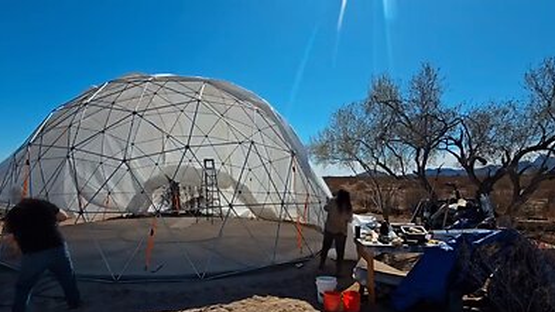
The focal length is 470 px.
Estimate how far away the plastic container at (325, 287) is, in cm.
657.0
